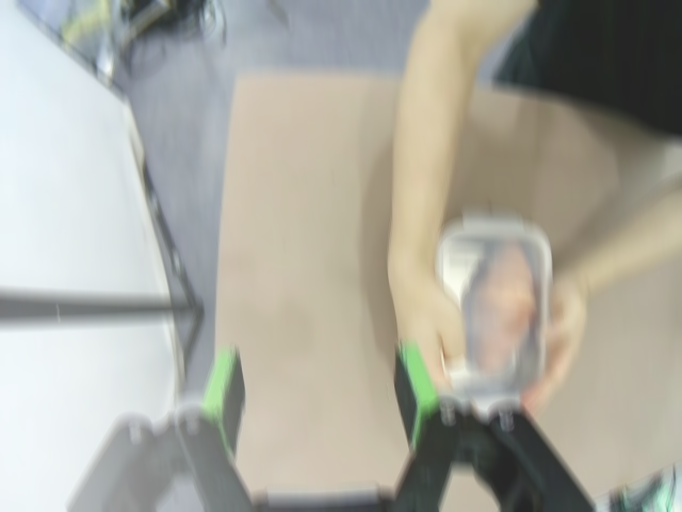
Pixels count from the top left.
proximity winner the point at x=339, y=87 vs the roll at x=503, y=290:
The roll at x=503, y=290.
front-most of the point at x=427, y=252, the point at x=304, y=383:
The point at x=427, y=252.
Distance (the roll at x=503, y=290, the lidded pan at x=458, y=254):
7.5 cm.
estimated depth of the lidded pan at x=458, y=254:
41.4 cm.
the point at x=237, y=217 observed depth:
43.6 cm.
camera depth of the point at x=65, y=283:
75.3 cm.
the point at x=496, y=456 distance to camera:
9.7 cm.
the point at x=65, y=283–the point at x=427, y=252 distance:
82.9 cm.
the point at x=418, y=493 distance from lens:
7.5 cm.
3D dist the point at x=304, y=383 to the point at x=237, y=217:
20.3 cm.
